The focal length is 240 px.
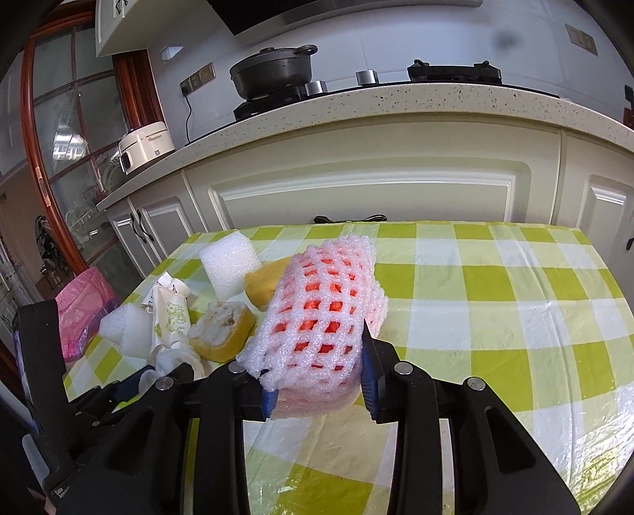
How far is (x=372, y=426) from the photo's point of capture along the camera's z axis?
13.7 cm

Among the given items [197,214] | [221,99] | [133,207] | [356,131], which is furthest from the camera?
[221,99]

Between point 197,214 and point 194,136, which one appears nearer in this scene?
point 197,214

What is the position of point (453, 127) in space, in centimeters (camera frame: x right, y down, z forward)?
(17.7, -17.7, 25.2)

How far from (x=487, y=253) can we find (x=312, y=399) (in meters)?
0.26

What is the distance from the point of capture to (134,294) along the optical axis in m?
0.37

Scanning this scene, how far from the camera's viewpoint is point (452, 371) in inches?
6.02

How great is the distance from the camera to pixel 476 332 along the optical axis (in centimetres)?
17.3

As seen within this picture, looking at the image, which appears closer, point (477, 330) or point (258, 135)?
point (477, 330)

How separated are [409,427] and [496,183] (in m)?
0.36

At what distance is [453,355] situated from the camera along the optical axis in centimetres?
16.4

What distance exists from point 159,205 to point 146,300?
18.54 inches

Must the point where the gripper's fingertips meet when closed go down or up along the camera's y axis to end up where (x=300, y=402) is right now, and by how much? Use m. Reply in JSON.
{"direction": "down", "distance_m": 0.031}

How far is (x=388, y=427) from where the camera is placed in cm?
13.4

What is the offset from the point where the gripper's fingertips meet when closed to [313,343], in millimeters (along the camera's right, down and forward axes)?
(-3, -2, -31)

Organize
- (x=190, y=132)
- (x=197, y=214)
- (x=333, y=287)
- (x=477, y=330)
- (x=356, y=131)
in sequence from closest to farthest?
1. (x=333, y=287)
2. (x=477, y=330)
3. (x=356, y=131)
4. (x=197, y=214)
5. (x=190, y=132)

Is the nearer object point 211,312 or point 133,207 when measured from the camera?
point 211,312

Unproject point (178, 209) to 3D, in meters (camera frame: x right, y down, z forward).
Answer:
(-0.379, -0.139, 0.569)

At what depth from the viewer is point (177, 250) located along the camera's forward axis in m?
0.48

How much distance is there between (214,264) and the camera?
0.883 ft

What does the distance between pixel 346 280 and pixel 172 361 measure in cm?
16.2

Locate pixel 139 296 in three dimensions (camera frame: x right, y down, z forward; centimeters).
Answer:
(-33.4, 6.5, 36.0)

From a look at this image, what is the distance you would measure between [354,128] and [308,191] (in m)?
0.14

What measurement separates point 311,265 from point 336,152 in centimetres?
28.0

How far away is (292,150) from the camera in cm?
36.5

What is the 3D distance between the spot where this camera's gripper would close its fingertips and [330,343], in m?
0.03

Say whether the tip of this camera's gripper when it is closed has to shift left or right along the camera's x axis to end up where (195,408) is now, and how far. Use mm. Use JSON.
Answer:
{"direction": "left", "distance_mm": 43}
